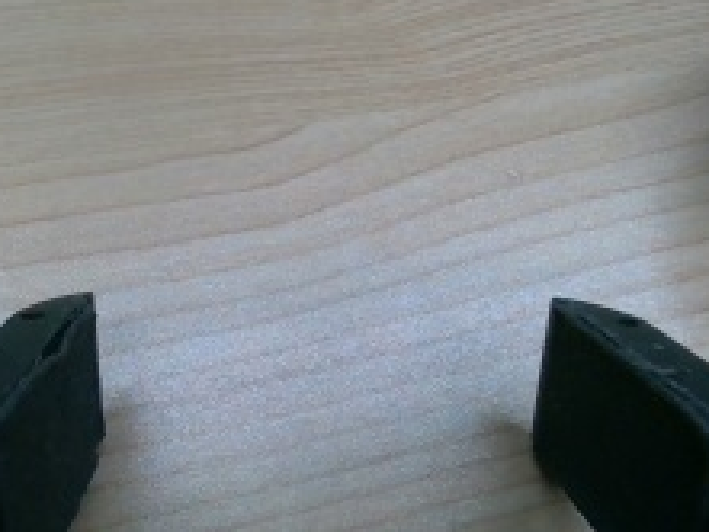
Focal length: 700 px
<question>Of the spot at <306, 30> and the spot at <120, 389>, which one is farther from the camera?</question>
<answer>the spot at <306, 30></answer>
<question>How far back is the spot at <251, 161> relative to the spot at <601, 424>, as seen by the camera?</question>
<answer>5.8 cm</answer>
<question>How far away does the spot at <81, 389> sit from the point where this was shot?</question>
<answer>8.1 cm</answer>
